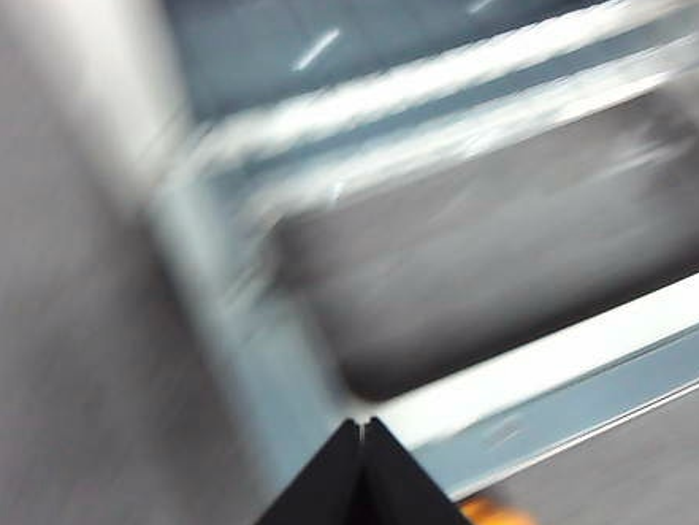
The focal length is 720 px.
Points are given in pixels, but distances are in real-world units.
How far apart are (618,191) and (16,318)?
298mm

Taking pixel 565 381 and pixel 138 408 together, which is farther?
pixel 138 408

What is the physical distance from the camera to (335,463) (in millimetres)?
102

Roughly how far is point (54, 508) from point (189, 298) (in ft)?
0.333

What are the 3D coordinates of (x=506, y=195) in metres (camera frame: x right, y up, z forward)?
(0.080, 0.034, 0.367)

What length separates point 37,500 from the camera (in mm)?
293

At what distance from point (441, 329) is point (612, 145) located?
0.476 feet

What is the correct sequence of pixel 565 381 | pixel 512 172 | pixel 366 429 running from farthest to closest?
pixel 512 172, pixel 565 381, pixel 366 429

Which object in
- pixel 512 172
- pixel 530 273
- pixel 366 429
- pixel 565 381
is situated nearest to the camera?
pixel 366 429

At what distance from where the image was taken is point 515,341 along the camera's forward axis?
333 millimetres

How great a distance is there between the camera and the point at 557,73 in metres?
0.363

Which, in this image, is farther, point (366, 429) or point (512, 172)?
point (512, 172)

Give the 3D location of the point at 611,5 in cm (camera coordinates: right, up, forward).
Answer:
(12.4, 12.2, 34.2)

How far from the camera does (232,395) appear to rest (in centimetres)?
31.5

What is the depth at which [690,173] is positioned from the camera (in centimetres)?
37.9

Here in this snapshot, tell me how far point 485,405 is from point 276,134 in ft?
0.465

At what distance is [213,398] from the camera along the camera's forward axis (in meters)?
0.314

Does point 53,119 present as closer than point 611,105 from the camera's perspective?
Yes

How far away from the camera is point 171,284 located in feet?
1.096

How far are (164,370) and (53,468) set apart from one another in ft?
0.190

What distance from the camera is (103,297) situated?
1.082 ft

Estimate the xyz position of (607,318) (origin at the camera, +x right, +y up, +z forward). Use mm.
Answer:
(108, -23, 298)

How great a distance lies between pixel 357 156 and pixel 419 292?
7.3 centimetres
